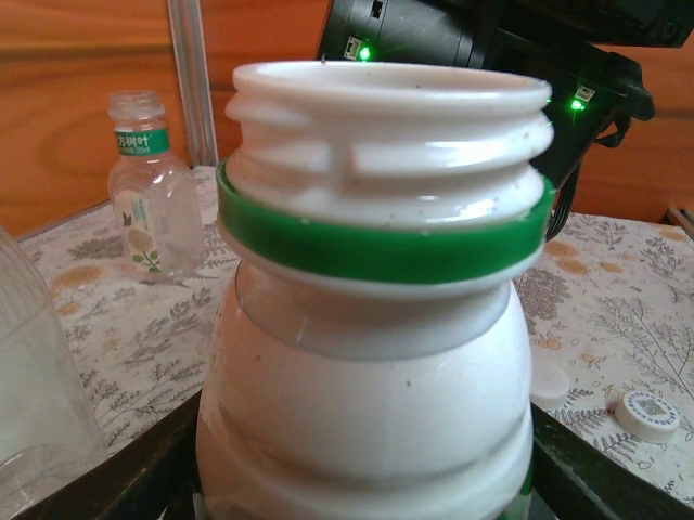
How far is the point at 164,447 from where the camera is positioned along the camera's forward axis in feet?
0.204

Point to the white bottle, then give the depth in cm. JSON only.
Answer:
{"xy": [369, 412], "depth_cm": 4.8}

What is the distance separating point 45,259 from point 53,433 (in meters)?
0.339

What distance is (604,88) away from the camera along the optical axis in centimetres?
15.6

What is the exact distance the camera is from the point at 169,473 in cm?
6.3

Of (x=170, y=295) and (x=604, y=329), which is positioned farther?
(x=170, y=295)

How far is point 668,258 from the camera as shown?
0.442m

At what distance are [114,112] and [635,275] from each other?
0.487 meters

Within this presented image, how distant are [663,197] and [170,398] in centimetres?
63.3

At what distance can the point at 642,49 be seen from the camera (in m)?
0.497

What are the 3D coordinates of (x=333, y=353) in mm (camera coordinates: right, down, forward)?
(-2, 11, 50)

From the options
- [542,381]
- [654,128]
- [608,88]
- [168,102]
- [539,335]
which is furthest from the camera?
[168,102]

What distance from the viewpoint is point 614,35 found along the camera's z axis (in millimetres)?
147

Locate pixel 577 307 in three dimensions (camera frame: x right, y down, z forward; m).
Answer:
(0.197, 0.041, 0.360)

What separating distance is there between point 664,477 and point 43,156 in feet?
2.181

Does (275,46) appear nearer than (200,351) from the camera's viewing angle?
No

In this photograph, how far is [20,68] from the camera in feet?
1.562

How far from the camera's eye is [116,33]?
578 millimetres
